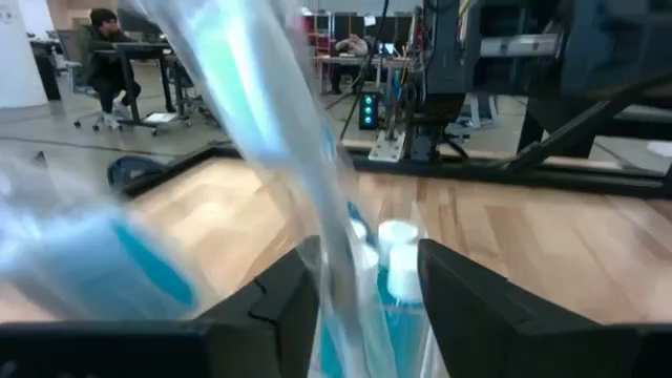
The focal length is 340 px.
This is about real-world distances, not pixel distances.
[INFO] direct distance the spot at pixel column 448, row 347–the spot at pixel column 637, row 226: 48 centimeters.
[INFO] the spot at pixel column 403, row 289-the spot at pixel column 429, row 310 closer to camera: The spot at pixel column 429, row 310.
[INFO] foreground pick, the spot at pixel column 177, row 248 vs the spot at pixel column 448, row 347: The spot at pixel column 448, row 347.
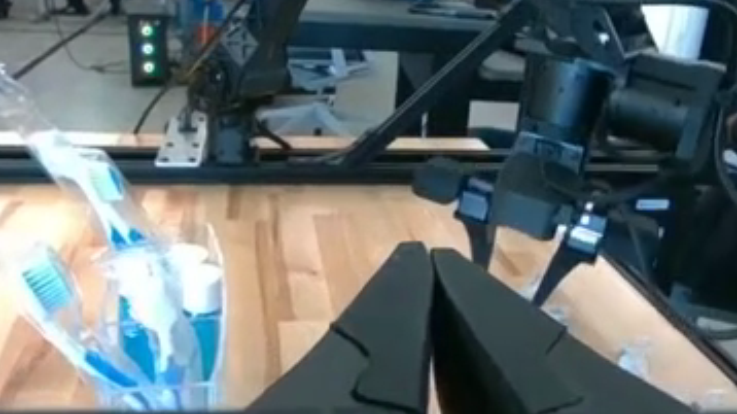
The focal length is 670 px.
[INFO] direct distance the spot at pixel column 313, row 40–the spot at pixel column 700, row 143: 73 centimeters.
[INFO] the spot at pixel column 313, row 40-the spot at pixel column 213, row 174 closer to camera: The spot at pixel column 213, row 174.
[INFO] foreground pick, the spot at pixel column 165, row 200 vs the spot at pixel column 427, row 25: The spot at pixel column 165, row 200.
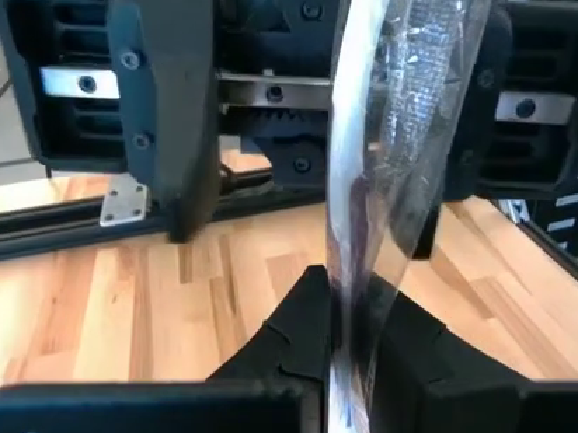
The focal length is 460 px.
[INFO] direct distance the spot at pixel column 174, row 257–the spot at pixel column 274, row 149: 36 centimeters.
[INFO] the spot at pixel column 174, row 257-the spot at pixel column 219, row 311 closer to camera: The spot at pixel column 219, row 311.
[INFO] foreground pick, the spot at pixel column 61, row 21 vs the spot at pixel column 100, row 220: The spot at pixel column 61, row 21.
